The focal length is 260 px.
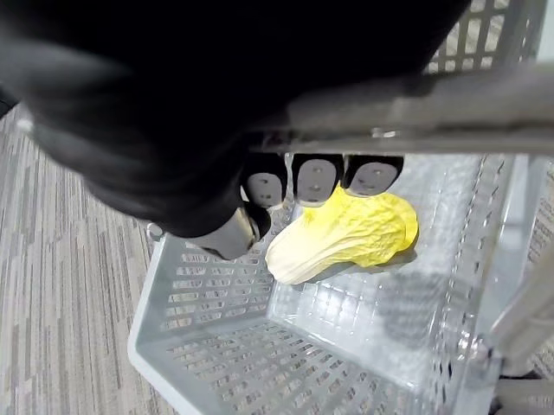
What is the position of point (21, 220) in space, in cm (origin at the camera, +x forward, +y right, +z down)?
(104.2, -100.5, 1.3)

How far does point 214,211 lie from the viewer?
7.2 cm

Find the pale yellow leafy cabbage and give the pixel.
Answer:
(345, 237)

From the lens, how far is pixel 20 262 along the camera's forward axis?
0.943 m

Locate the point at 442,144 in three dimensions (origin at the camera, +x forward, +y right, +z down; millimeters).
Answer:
(54, 36, -15)

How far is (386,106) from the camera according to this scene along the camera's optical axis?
0.054 metres

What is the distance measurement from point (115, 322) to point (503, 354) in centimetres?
78.5

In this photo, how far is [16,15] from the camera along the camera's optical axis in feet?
0.127

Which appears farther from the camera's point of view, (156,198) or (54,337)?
(54,337)

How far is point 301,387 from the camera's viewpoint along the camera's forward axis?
0.227 meters

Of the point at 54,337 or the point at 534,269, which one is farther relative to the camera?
the point at 54,337

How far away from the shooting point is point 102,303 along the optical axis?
71.9 cm

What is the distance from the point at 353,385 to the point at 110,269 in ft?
2.442

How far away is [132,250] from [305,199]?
776 mm

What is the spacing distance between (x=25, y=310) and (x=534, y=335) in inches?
46.84

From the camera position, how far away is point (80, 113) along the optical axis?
0.153 feet

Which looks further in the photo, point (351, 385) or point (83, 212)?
point (83, 212)

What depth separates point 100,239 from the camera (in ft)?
2.720
